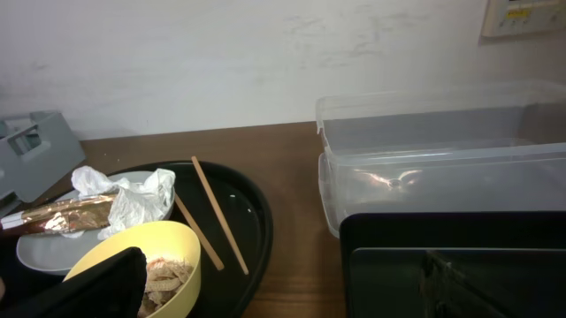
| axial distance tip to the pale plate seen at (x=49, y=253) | 0.19 metres |
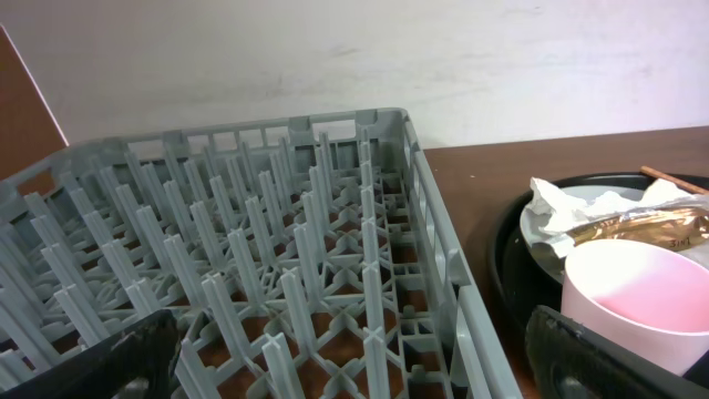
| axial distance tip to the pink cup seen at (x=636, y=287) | 0.11 metres |
